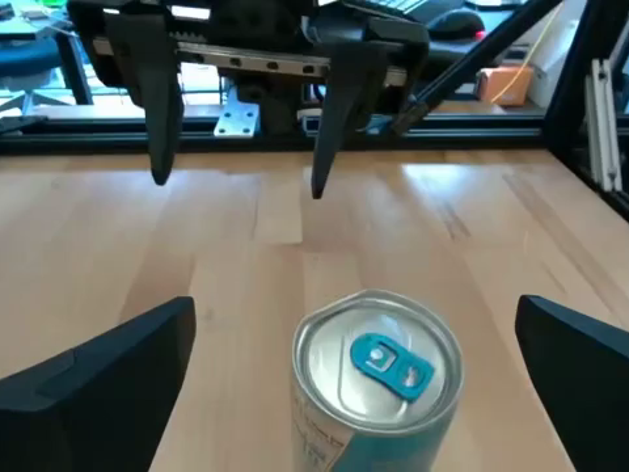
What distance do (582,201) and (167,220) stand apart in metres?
0.439

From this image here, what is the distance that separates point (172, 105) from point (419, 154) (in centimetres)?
39.8

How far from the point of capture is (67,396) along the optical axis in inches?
2.34

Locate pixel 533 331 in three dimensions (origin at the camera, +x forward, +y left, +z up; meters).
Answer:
(0.095, -0.049, -0.021)

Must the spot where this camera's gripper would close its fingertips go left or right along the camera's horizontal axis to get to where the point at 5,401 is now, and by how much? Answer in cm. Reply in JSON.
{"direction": "left", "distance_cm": 5.0}

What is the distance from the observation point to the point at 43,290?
336mm

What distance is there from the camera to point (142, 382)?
8.0 cm

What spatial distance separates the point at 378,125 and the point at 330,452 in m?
0.474

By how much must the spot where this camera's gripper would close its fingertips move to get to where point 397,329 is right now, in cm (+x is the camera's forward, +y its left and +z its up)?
(2.7, -1.9, -1.0)

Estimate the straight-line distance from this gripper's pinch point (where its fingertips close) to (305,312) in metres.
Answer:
0.217

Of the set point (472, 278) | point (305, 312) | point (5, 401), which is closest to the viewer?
point (5, 401)

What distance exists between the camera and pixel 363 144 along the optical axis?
1.787 feet

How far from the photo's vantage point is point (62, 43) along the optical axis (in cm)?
181.5

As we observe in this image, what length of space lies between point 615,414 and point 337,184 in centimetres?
41.7

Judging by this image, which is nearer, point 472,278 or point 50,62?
point 472,278

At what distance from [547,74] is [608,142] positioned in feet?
9.239

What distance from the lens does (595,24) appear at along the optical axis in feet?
1.568

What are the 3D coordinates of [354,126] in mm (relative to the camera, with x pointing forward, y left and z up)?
(218, -20, 56)

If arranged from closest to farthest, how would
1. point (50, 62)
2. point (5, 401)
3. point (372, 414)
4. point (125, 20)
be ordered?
point (5, 401), point (372, 414), point (125, 20), point (50, 62)

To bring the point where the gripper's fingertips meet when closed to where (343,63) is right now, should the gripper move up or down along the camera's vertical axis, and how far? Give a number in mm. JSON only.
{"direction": "up", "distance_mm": 106}

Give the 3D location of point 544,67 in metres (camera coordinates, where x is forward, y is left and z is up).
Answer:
(2.835, -1.527, 1.119)

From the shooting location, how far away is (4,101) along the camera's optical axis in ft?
9.277

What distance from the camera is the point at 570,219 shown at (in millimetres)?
433

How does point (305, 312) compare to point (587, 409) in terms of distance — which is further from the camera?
point (305, 312)

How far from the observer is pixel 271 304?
329 mm

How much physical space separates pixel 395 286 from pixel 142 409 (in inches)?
11.27
